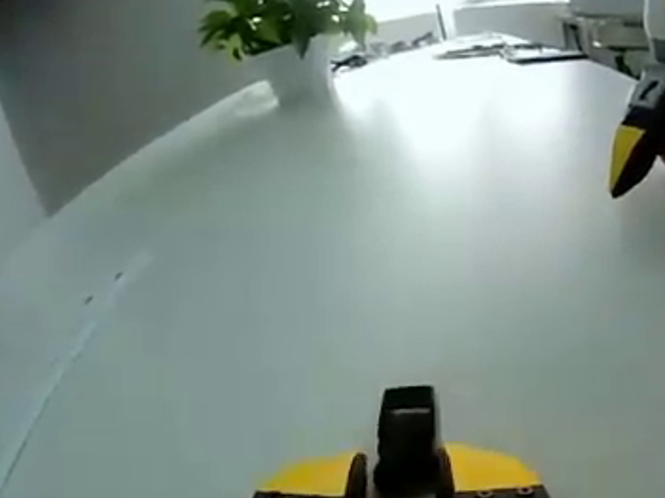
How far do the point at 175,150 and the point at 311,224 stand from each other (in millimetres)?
568

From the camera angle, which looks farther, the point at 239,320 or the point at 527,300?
the point at 239,320

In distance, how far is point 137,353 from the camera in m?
0.227

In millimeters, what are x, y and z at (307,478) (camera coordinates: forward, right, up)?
(89, -8, -57)

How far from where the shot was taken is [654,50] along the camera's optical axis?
0.599 feet

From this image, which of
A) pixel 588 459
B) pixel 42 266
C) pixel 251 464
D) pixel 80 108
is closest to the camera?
pixel 588 459

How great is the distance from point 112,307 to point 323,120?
39.8cm

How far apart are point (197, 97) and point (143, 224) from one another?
1.966 m

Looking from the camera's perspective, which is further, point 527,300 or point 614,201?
point 614,201

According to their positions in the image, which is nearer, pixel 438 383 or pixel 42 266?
pixel 438 383

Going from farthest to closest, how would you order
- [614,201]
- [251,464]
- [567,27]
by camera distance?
[567,27]
[614,201]
[251,464]

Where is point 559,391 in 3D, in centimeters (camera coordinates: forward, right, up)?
(12.7, 8.5, -5.4)

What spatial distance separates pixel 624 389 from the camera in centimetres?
11.5

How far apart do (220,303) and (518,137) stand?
290mm

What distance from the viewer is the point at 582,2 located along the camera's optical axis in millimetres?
1525

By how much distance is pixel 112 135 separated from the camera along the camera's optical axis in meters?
2.159

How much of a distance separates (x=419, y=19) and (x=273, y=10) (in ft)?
5.696

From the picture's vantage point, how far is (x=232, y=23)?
698 mm

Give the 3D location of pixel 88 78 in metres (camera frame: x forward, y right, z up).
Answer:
(1.969, -1.539, 1.039)

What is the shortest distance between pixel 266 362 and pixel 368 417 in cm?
6.4

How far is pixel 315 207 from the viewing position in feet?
1.046

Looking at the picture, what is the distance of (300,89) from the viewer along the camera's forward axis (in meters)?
0.755

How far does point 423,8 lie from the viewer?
1949 mm
